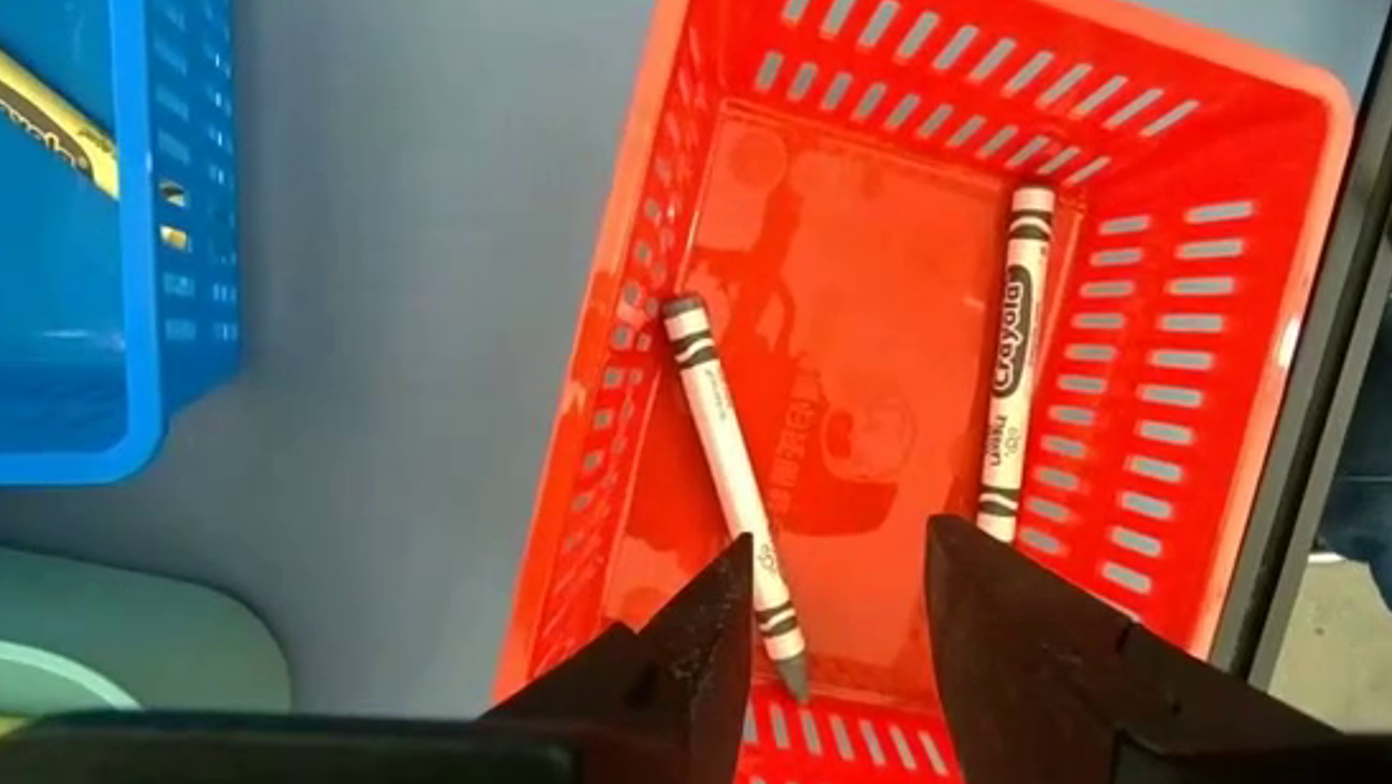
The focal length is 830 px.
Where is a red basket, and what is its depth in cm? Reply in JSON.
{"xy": [874, 82], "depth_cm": 15.5}
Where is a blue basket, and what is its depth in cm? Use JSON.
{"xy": [77, 314], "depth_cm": 15.8}
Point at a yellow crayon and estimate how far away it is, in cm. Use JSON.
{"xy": [26, 98], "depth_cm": 14.8}
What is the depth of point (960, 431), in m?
0.187
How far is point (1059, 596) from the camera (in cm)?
8.0
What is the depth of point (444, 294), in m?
0.171
